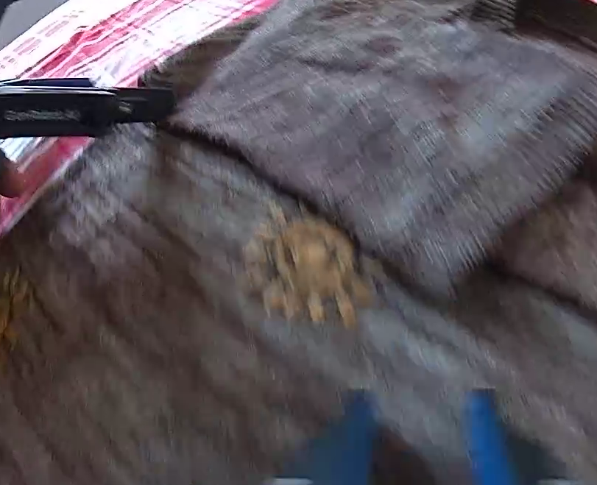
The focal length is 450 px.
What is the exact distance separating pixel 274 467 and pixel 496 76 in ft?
0.636

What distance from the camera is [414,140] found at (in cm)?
18.8

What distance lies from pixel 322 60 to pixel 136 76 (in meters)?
0.148

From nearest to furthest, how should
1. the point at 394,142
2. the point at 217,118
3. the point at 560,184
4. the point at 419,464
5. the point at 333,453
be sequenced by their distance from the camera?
the point at 333,453 < the point at 419,464 < the point at 560,184 < the point at 394,142 < the point at 217,118

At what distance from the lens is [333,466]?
0.282ft

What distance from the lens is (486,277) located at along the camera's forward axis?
14.3cm

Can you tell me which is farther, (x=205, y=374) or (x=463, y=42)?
(x=463, y=42)

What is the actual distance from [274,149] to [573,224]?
130mm

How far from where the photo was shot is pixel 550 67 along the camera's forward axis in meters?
0.177

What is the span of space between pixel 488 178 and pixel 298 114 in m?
0.098

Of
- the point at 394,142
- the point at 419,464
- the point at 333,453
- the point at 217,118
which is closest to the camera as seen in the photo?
the point at 333,453

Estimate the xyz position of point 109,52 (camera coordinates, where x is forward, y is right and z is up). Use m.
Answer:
(0.345, -0.173, 0.163)

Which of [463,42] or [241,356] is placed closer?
[241,356]

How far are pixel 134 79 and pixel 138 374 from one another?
231mm

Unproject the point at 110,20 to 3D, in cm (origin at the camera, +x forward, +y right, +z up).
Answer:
(40.3, -20.9, 22.7)

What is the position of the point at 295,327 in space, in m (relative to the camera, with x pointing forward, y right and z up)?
(0.146, -0.001, -0.028)

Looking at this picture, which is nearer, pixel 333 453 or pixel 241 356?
pixel 333 453

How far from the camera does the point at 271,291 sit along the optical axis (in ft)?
0.516

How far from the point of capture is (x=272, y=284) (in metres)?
0.159

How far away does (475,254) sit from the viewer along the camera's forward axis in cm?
14.4

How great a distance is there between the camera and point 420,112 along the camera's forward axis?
0.651 ft

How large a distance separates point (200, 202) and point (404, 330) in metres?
0.104

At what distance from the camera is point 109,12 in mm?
421
